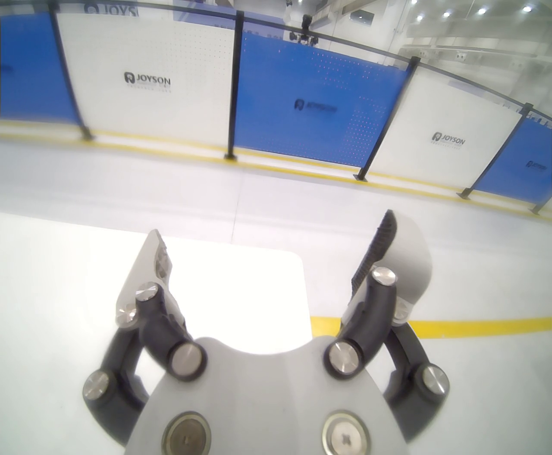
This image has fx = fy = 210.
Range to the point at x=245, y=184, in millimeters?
1806 mm
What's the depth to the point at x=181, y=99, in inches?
72.1 in
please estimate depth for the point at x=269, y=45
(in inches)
62.5 in
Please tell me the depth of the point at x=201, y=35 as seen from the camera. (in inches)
60.3 in
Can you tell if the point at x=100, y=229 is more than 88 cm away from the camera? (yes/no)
no
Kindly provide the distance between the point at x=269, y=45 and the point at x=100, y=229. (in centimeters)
183.2 cm
